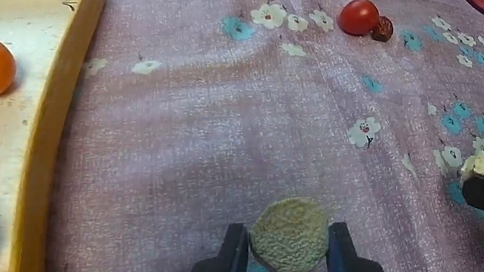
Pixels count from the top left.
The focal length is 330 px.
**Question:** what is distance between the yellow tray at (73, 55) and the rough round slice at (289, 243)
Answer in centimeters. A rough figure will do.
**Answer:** roughly 16 cm

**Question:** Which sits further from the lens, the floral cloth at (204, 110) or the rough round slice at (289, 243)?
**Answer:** the floral cloth

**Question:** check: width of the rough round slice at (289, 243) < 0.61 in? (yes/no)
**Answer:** no

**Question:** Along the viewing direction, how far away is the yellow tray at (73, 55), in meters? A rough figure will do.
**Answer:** roughly 0.16 m

